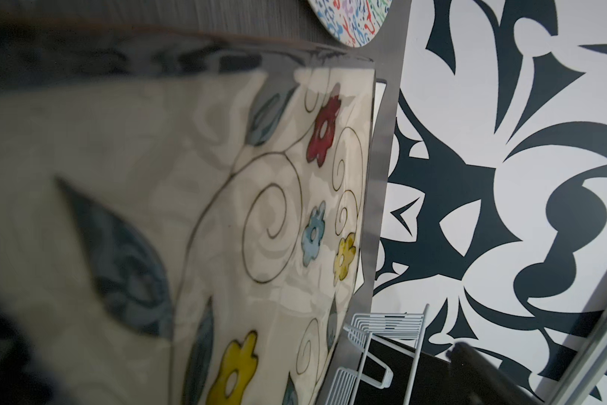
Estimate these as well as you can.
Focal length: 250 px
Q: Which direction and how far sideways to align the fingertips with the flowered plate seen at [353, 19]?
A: right by 1.0 inches
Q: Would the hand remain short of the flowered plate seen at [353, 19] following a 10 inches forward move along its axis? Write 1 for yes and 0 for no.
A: 0
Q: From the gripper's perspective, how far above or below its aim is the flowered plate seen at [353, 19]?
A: up by 5.0 inches
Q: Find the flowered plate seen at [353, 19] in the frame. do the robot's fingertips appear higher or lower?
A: lower
